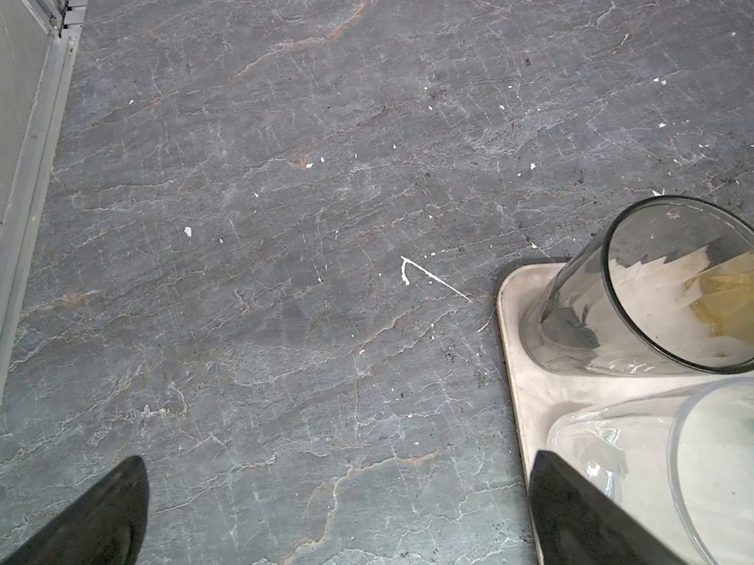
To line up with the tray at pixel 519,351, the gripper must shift right.
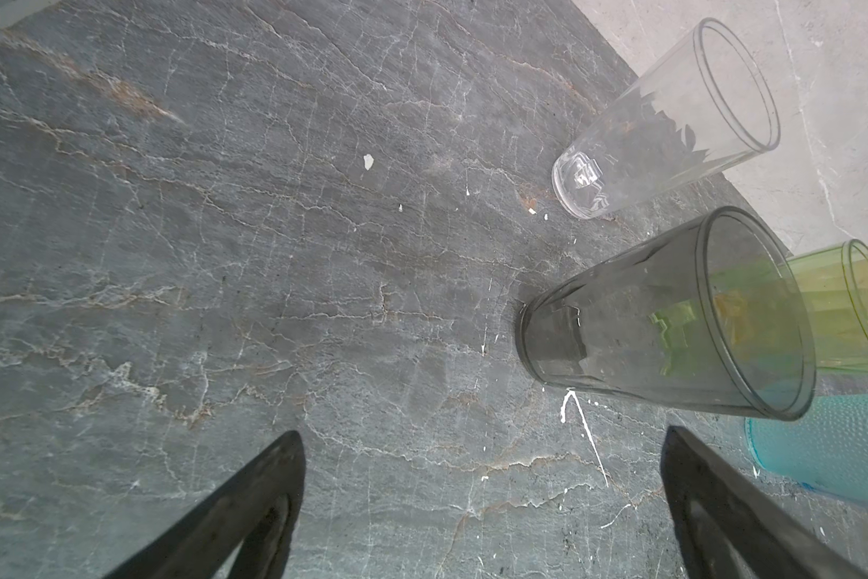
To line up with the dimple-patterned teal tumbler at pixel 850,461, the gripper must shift right.
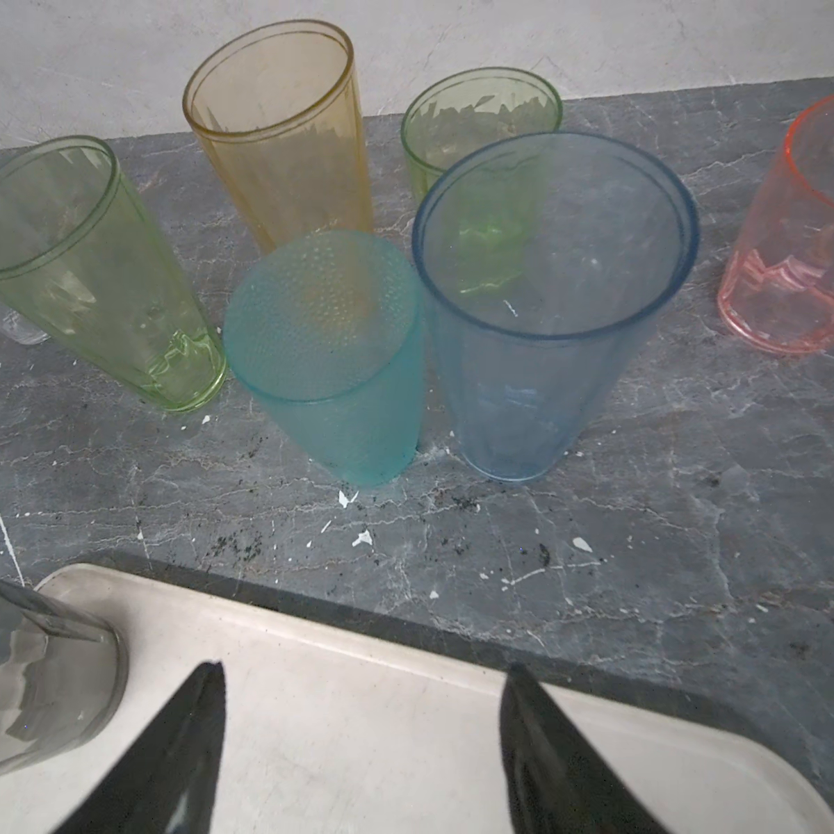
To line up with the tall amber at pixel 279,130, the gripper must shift left.
